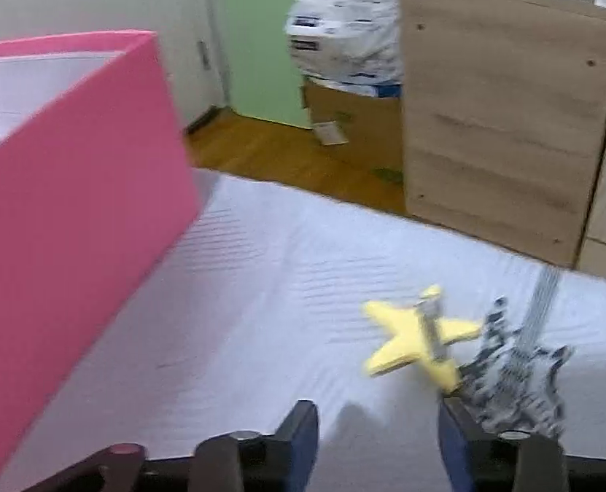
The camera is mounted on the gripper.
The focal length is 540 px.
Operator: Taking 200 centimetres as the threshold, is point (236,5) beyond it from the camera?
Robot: nope
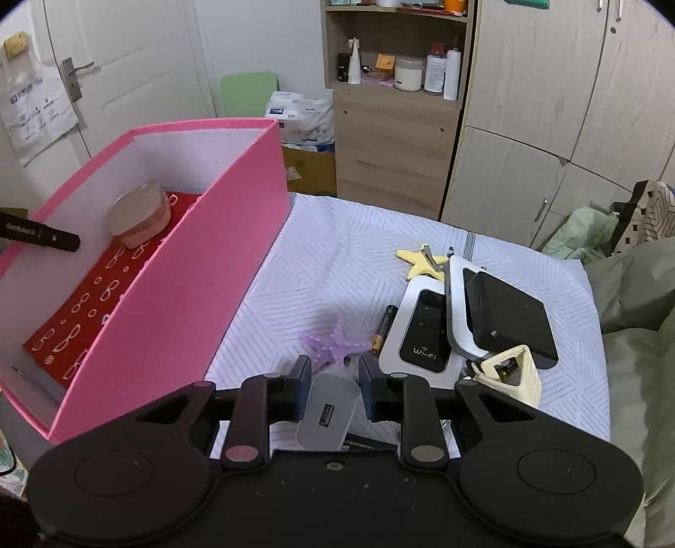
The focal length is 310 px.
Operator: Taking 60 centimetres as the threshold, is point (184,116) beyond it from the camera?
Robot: yep
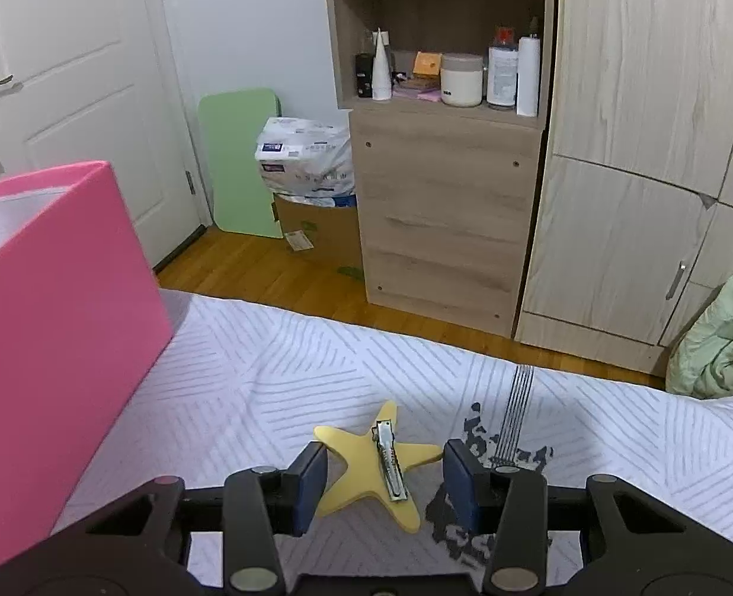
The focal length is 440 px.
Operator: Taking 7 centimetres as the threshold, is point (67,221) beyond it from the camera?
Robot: yep
